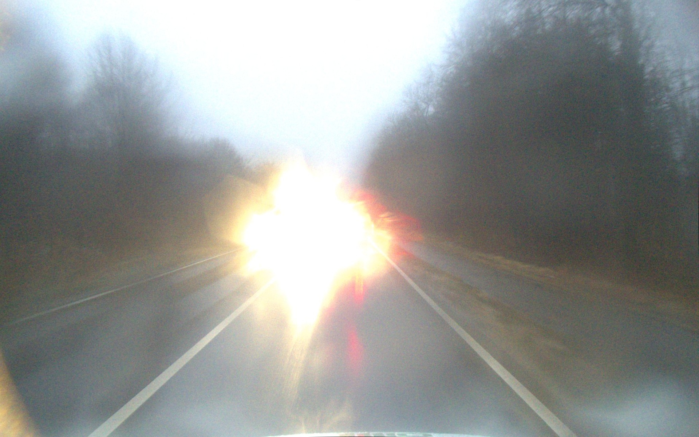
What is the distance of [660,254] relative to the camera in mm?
18556

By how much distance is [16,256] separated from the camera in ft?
68.1

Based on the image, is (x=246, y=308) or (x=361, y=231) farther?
(x=361, y=231)

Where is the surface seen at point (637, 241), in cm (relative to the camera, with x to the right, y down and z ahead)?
(1112, 102, 2314)

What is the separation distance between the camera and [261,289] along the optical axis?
12.2 m

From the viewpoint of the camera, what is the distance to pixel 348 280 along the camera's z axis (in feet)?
70.3

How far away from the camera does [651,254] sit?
1873 cm

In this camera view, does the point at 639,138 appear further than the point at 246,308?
Yes

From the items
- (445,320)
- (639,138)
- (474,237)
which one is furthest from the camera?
(474,237)

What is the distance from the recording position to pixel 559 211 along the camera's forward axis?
25.9 meters

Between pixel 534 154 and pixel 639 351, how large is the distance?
83.4ft

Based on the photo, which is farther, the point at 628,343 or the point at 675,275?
the point at 675,275

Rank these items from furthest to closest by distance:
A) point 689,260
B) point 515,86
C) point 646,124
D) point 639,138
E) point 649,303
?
point 515,86
point 646,124
point 639,138
point 689,260
point 649,303

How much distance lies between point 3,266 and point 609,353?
63.2 ft

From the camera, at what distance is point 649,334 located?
818cm

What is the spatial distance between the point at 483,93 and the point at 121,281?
53.7 feet

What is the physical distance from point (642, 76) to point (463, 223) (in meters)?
25.0

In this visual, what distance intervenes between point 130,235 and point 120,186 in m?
5.37

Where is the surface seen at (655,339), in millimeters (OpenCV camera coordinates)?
(3923, 1559, 7692)

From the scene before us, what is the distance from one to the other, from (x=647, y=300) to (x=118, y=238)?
25390 millimetres

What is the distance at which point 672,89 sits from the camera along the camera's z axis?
19.9 meters

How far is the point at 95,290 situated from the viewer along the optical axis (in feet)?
44.2

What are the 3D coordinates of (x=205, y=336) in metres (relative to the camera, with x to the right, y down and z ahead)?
(-1.84, 1.42, 7.20)
